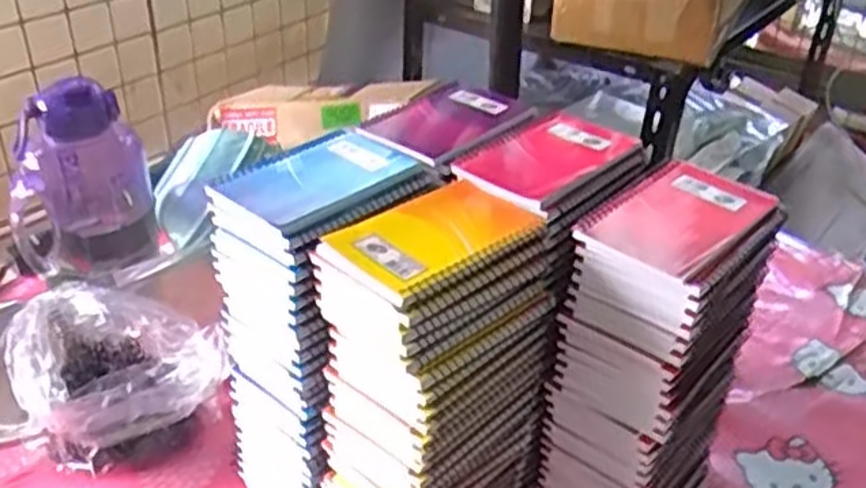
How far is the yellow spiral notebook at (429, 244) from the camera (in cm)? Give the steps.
Endpoints: (316, 252), (542, 219)
Real size ≈ 15.0 cm
Size in pixels = √((542 - 316)² + (252 - 219)²) = 228 px
Focal length ≈ 870 px
Distance = focal length · real size / size in pixels = 870 · 15.0 / 228 = 57.2 cm
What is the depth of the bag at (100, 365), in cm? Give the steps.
Endpoints: (35, 427), (207, 327)
Real size ≈ 17.6 cm
Size in pixels = √((207 - 35)² + (427 - 327)²) = 199 px
Distance = focal length · real size / size in pixels = 870 · 17.6 / 199 = 76.9 cm
